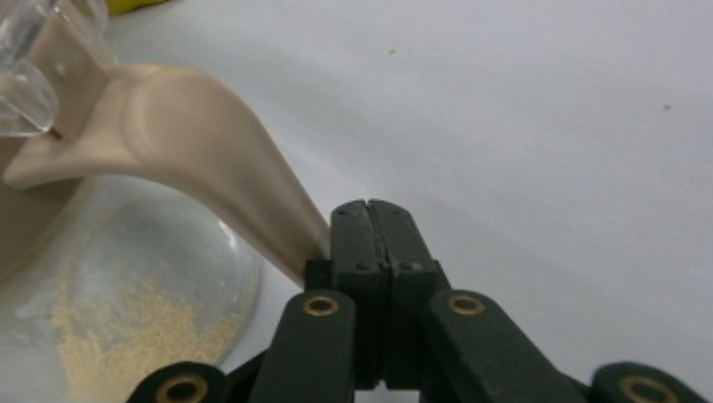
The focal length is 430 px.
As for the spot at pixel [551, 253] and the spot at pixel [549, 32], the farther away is the spot at pixel [549, 32].
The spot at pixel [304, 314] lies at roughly 6.7 cm from the camera.
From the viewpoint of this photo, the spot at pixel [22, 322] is 14.9 cm away.
